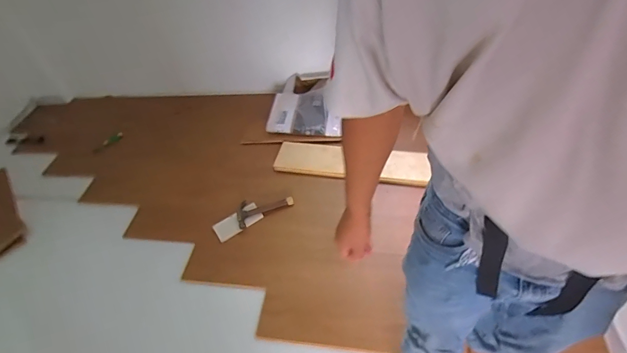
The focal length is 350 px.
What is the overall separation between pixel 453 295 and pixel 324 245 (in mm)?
970

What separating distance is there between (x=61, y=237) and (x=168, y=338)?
2.387 ft

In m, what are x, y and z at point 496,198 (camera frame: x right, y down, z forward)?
(0.180, 0.022, 0.348)

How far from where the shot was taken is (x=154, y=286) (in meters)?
1.727

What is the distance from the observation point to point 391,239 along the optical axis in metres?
1.518

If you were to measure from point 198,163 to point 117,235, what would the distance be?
54.0cm

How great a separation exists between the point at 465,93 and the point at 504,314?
681mm

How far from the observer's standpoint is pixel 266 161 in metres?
2.037

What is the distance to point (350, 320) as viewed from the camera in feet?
4.425

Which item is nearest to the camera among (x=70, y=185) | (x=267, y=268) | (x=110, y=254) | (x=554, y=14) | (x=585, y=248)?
(x=554, y=14)

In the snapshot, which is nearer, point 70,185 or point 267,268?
point 267,268

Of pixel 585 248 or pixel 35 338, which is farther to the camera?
pixel 35 338

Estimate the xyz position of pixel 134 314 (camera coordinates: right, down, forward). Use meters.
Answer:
(-0.855, 0.661, 1.690)

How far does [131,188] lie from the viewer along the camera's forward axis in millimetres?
1920

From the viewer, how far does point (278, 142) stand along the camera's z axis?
2.044 metres

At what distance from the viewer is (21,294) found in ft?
5.236

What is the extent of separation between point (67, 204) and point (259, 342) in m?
1.324

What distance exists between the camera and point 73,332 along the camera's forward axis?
5.240 feet

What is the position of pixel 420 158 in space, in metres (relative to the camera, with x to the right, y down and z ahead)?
(0.521, -0.089, 1.723)

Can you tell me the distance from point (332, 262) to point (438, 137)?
50.37 inches

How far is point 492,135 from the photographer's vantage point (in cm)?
28.4

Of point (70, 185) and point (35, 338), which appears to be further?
point (70, 185)

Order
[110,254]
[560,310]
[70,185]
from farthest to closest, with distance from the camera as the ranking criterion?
[70,185] → [110,254] → [560,310]
